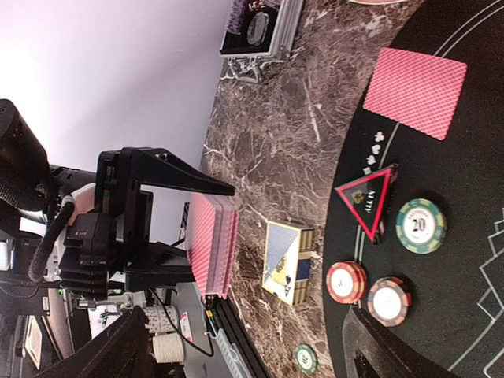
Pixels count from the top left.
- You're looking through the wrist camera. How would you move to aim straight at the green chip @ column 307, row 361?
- To point right at the green chip @ column 307, row 361, I need to shift 2.9 in to the right and 8.4 in down.
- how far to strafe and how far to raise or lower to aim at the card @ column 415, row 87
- Lining the jaws up with the card @ column 415, row 87 requires a translation of 5.4 in to the right and 3.4 in up.
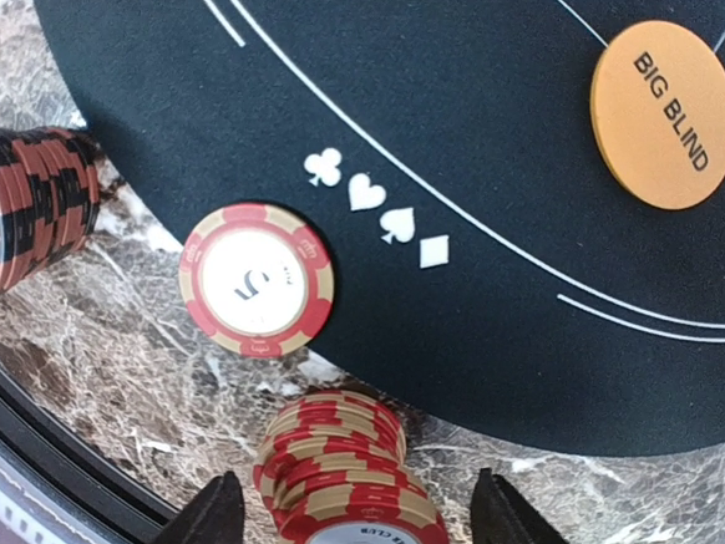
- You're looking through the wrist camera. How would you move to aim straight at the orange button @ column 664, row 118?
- To point right at the orange button @ column 664, row 118, I need to shift 3.0 in to the right and 3.5 in up.
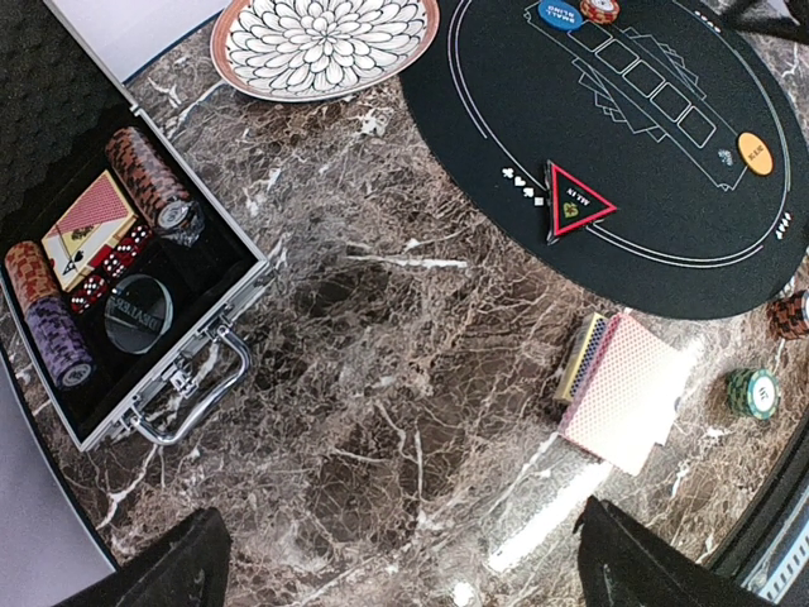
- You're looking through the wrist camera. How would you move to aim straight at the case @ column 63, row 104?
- To point right at the case @ column 63, row 104, I need to shift 10.4 in to the left and 5.2 in up.
